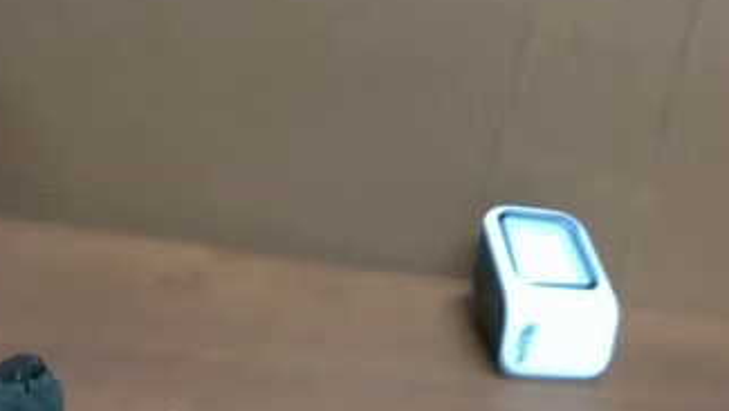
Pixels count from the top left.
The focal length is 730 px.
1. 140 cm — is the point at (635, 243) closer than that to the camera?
yes
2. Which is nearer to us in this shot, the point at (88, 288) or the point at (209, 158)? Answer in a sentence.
The point at (88, 288) is closer to the camera.
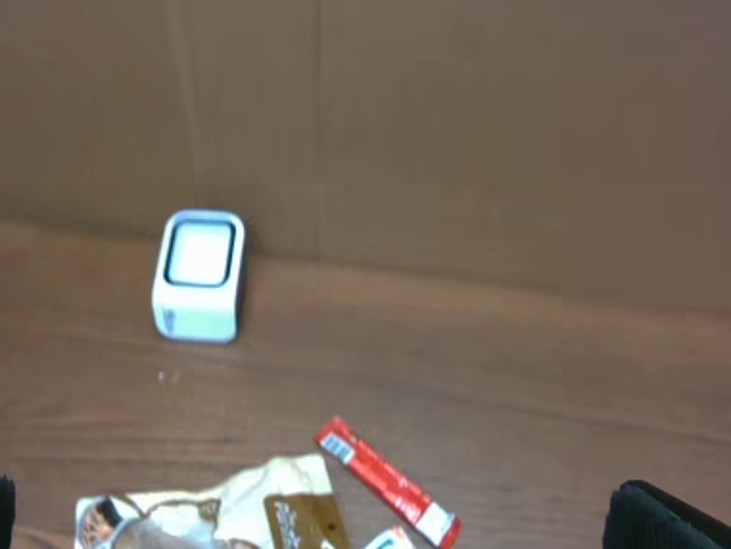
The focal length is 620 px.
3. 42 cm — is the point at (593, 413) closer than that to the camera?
no
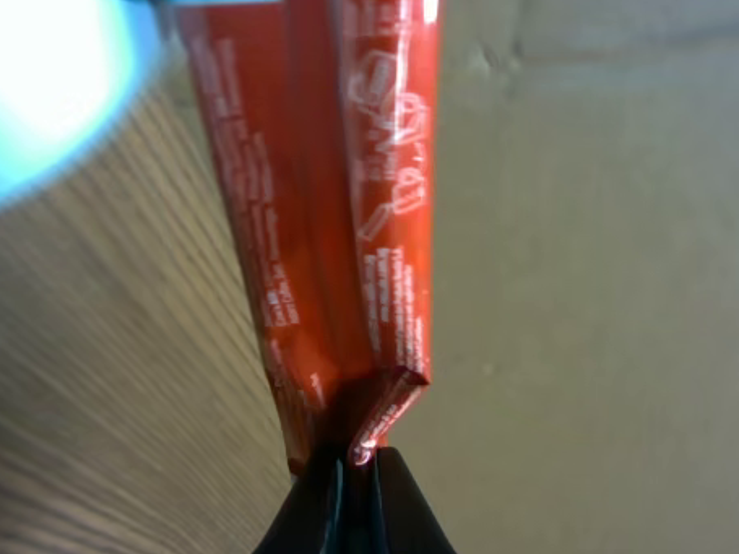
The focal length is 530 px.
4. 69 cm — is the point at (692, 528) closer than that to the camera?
yes
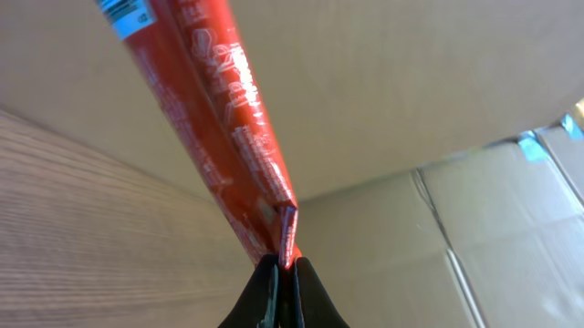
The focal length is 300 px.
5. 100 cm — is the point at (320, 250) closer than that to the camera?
yes
